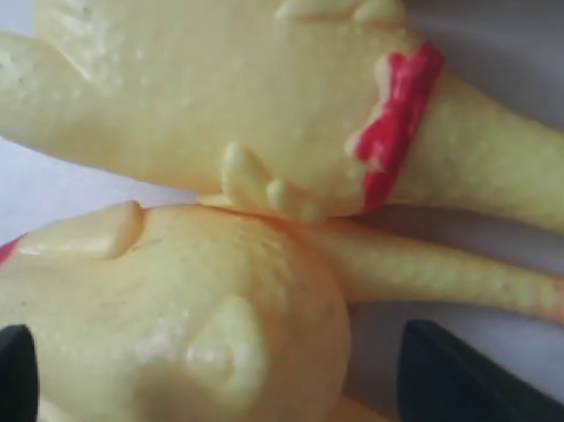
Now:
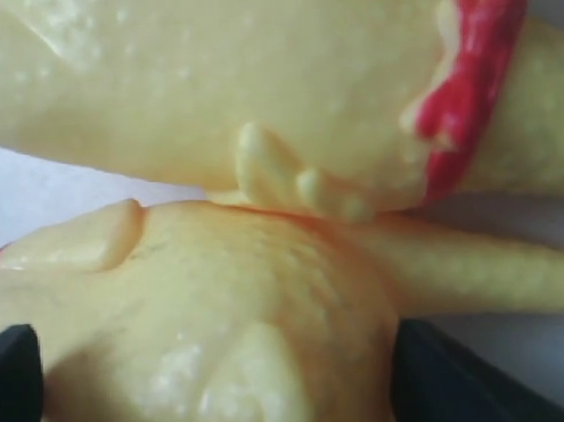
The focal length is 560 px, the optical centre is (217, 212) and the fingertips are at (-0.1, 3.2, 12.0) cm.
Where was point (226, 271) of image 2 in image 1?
[211, 257]
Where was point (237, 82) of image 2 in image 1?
[225, 110]
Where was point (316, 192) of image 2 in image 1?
[281, 198]
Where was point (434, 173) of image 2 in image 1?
[369, 187]
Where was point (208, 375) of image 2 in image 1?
[194, 332]
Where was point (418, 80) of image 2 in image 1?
[359, 117]
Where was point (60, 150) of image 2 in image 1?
[82, 155]
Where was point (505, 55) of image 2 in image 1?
[421, 102]
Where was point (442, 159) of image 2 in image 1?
[374, 177]
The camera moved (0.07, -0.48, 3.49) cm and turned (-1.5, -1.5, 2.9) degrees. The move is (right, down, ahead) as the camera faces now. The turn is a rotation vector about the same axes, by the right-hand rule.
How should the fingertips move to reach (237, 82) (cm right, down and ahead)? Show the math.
In image 1: (225, 110)
Lens distortion: small
Corrected for the turn = (225, 110) rotated by (1.5, 1.5, -2.9) degrees = (234, 94)
Shift in y = 94 - 82 = 12 px
Pixels from centre = 94 - 212 = -118 px
Depth = (focal length × move down - pixels from centre × move ahead) / shift = (560 × (-0.48) - (-118) × 3.49) / 12 = (-268.8 - (-411.82)) / 12 = 143.02 / 12 = 11.9 cm
Right of the camera = (x - centre x) × depth / focal length = (237 - 217) × 11.9 / 560 = 0.4 cm
Down from the camera = (y - centre y) × depth / focal length = (82 - 212) × 11.9 / 560 = -2.8 cm
Offset = (right, down, depth) - fingertips = (0.4, -2.8, 11.9) - (-0.1, 3.2, 12.0) = (0.5, -6.0, -0.1) cm
Would closing now pinch that exact spot? no
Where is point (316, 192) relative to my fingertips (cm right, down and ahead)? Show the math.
In image 1: (281, 198)
Lens distortion: small
Corrected for the turn = (281, 198) rotated by (1.5, 1.5, -2.9) degrees = (295, 180)
Shift in x = 295 - 316 = -21 px
Pixels from centre = 295 - 217 = 78 px
Depth = (focal length × move right - pixels from centre × move ahead) / shift = (560 × 0.07 - 78 × 3.49) / (-21) = (39.2 - 272.22) / (-21) = -233.02 / (-21) = 11.1 cm
Right of the camera = (x - centre x) × depth / focal length = (316 - 217) × 11.1 / 560 = 2.0 cm
Down from the camera = (y - centre y) × depth / focal length = (192 - 212) × 11.1 / 560 = -0.4 cm
Offset = (right, down, depth) - fingertips = (2.0, -0.4, 11.1) - (-0.1, 3.2, 12.0) = (2.1, -3.6, -0.9) cm
Would closing now pinch that exact spot? no
